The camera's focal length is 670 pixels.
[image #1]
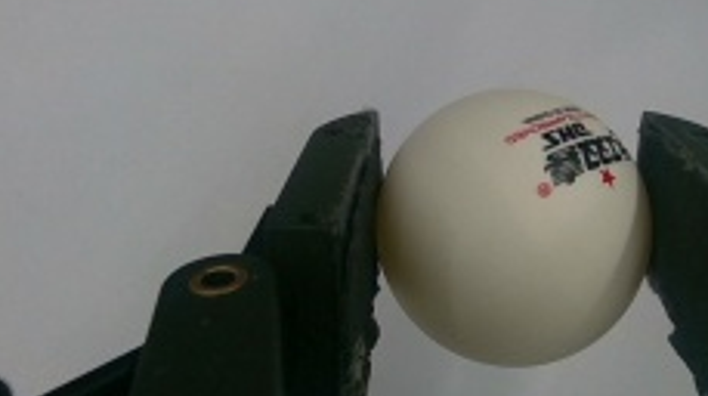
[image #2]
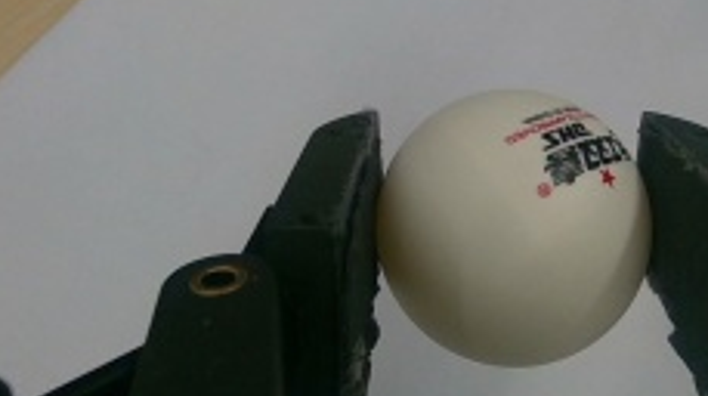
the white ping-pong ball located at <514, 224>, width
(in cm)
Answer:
3.3 cm
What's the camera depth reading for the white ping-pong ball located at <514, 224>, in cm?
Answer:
7.2 cm
